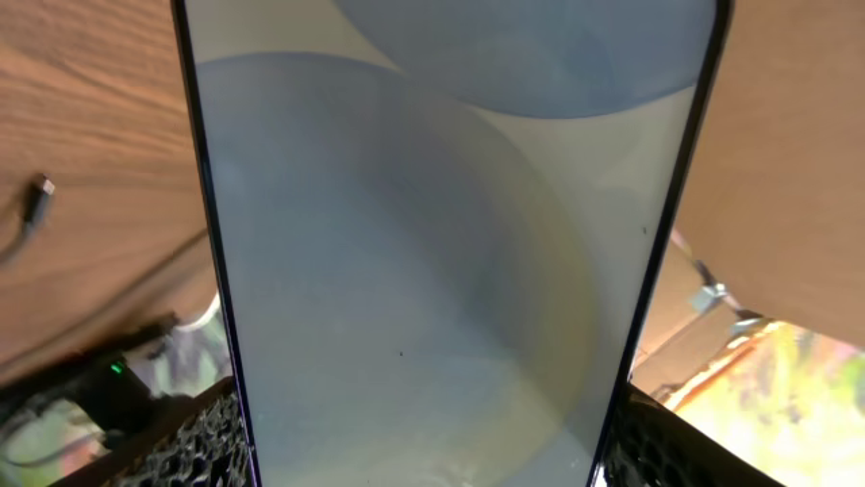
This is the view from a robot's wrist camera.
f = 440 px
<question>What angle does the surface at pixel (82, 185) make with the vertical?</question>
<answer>90°</answer>
